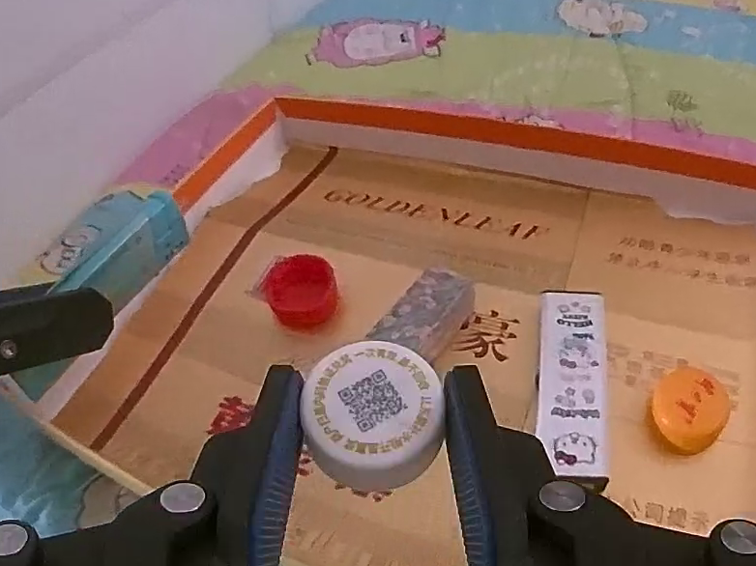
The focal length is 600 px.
Which side edge of the image, right or left, would the orange cap at (x=689, y=412) reach if pushed sideways along the longest route out?
Answer: left
Zoomed in at the bottom of this image and scrolling up, which of the QR code at (x=372, y=410) or the red cap at (x=304, y=289) comes into view first?
Answer: the QR code
If someone denied that the QR code at (x=372, y=410) is nearer the camera than the orange cap at (x=689, y=412), would they be wrong or right?
Answer: wrong
Interpolating halfway from the QR code at (x=372, y=410) toward the orange cap at (x=689, y=412), is the new point to the right or left of where you started?
Answer: right
If the robot grabbed the speckled grey bar at (x=421, y=308) when it meant to grab the red cap at (x=304, y=289), did it err to the left or right?
Answer: right
Would a student be correct in claiming the camera is closer to the red cap at (x=304, y=289) than to the QR code at (x=372, y=410)?
Answer: no
